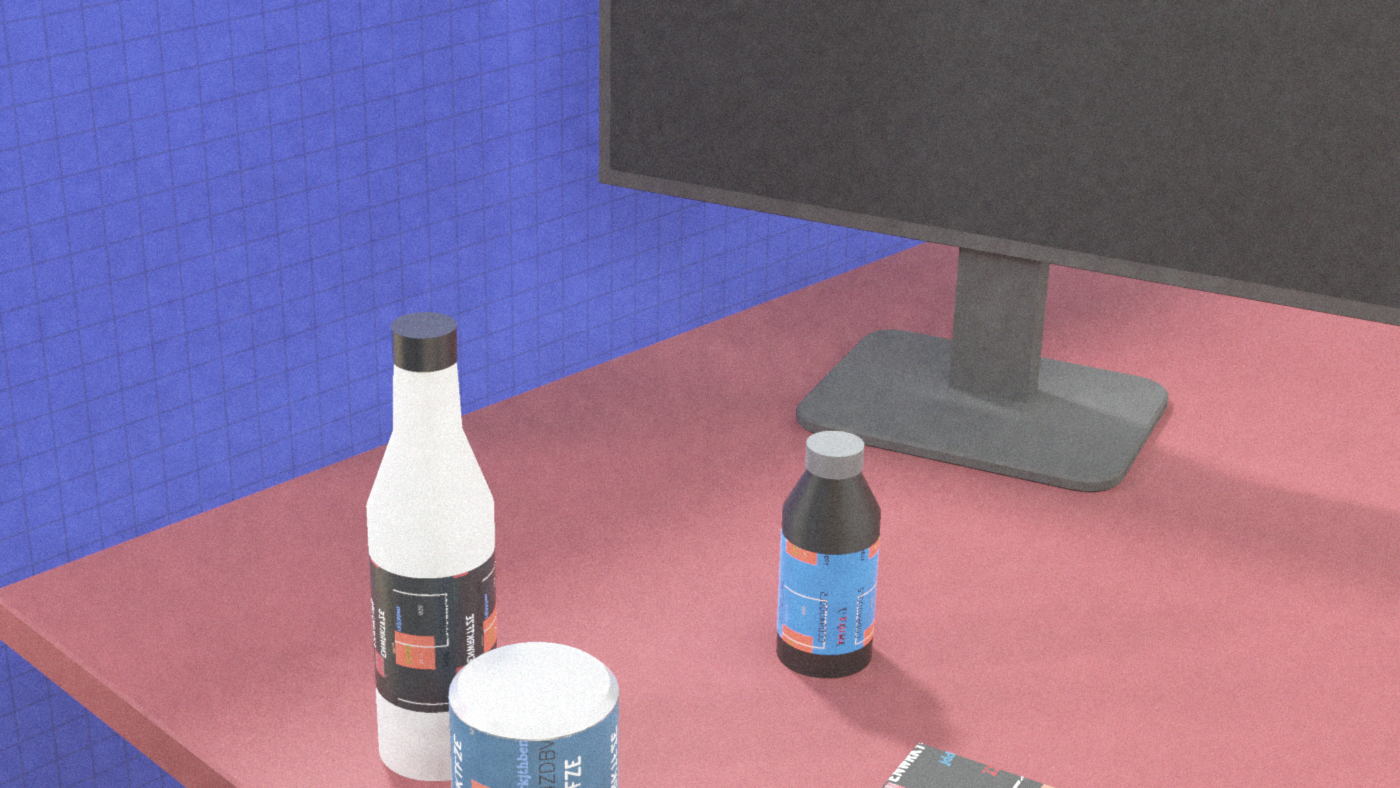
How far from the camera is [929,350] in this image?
151.3 centimetres

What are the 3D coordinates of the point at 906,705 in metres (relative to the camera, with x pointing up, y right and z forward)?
(-0.163, 0.108, 1.127)

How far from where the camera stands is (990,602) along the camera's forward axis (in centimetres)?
122.3

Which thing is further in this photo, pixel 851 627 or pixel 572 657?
pixel 851 627

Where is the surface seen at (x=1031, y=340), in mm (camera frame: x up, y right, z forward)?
(35, 218, 1419)

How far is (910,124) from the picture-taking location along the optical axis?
1384mm

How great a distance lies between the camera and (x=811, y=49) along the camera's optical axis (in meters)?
1.393

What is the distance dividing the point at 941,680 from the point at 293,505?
41.7 cm

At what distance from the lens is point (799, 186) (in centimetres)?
143.5

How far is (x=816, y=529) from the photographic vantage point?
1112 millimetres

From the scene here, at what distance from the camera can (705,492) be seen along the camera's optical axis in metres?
1.336

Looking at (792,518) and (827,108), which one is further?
(827,108)

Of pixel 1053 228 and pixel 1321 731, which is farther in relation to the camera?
pixel 1053 228

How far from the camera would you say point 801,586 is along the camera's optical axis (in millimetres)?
1130

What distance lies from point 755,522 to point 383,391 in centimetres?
33.7

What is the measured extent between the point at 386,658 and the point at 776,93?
1.763ft

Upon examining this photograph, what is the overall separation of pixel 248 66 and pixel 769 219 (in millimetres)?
527

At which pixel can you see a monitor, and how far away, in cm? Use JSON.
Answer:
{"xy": [1028, 179], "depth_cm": 136.5}
